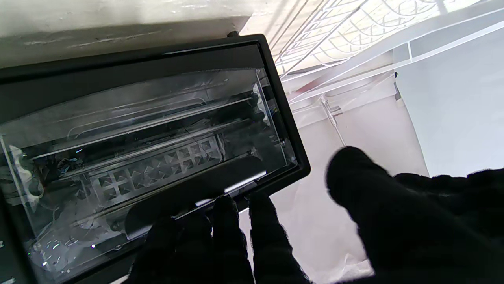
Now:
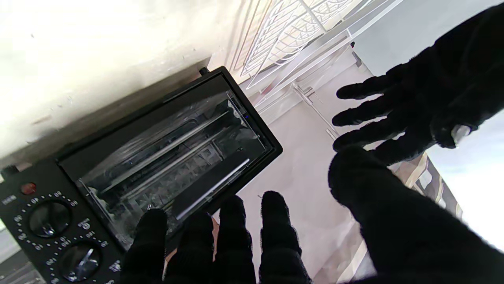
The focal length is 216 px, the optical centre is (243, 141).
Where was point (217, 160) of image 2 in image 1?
[216, 158]
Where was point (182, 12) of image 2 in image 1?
out of view
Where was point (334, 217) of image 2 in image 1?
[327, 260]
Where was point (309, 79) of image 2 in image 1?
[340, 97]
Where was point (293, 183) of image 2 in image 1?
[292, 207]
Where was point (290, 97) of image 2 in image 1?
[316, 111]
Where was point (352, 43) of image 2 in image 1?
[395, 73]
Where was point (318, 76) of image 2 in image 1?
[351, 97]
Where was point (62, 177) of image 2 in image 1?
out of view
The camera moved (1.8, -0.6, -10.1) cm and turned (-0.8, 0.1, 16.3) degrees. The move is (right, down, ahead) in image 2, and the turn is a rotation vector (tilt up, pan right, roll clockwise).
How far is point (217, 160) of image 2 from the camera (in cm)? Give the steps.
In image 1: (216, 158)
Lens distortion: small
Corrected for the turn = (216, 158) rotated by (0.8, -0.1, -16.3) degrees = (221, 162)
Disparity in x = 221 - 217 = 4 px, too small to triangulate
Depth by eye ≈ 31.6 cm
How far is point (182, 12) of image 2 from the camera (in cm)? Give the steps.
In image 1: out of view, so can't triangulate
Depth by eye ≈ 20.3 cm
